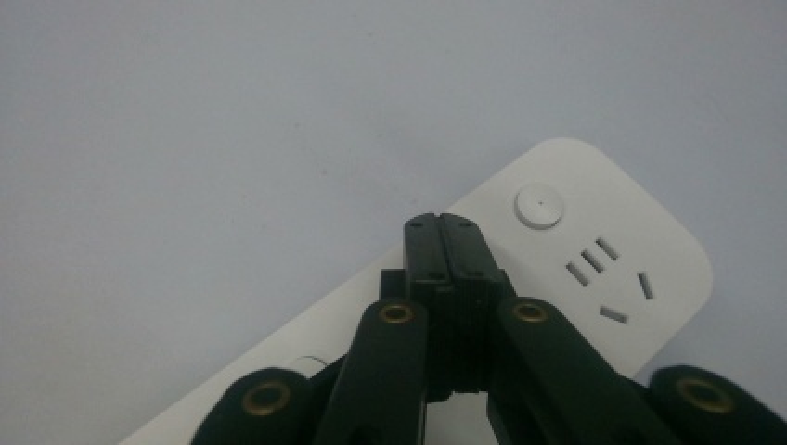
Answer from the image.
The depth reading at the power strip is 11.6 centimeters.
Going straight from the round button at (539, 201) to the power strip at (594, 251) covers 2.1 centimeters.
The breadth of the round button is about 1.4 centimeters.
